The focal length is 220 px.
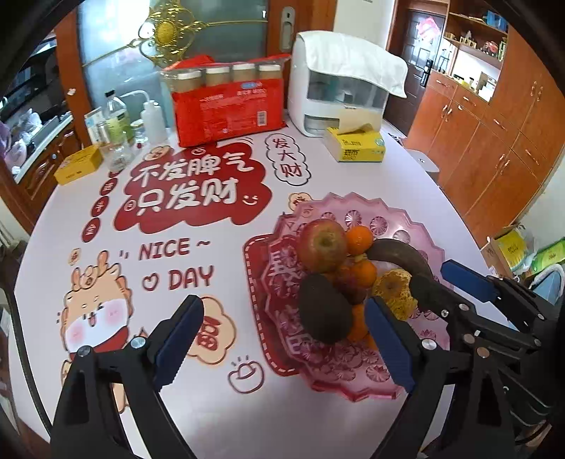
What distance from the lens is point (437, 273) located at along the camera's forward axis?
0.833 feet

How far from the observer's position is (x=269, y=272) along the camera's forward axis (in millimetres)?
240

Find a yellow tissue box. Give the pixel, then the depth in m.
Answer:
(355,148), 0.443 m

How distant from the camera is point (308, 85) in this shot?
0.406 meters

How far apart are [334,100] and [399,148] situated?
27.4 cm

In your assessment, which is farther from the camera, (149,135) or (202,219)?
(149,135)

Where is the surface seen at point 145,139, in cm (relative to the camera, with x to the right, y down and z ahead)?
(-39.9, -29.4, 49.9)

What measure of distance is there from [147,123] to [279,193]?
0.424m

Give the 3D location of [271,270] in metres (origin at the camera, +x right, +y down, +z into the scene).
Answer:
(-0.011, 0.035, 0.242)

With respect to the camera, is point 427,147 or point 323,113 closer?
point 323,113

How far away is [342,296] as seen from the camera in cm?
22.3

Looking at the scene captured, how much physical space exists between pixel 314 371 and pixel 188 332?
5.35 inches

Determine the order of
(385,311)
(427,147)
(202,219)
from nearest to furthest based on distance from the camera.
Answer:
(385,311)
(202,219)
(427,147)

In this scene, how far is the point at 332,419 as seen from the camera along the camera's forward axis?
7.46 inches

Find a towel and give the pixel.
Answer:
(355, 58)

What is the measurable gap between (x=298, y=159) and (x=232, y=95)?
221mm

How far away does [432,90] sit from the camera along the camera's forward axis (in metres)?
1.270

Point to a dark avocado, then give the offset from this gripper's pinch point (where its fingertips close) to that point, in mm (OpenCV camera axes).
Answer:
[325, 309], offset (45, 36, 79)

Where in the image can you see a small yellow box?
(78,165)

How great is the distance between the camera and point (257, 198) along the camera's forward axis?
0.385 metres

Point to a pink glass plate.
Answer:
(353, 388)

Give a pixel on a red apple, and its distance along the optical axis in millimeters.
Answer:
[323, 245], 243 millimeters

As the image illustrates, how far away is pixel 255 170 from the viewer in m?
0.435
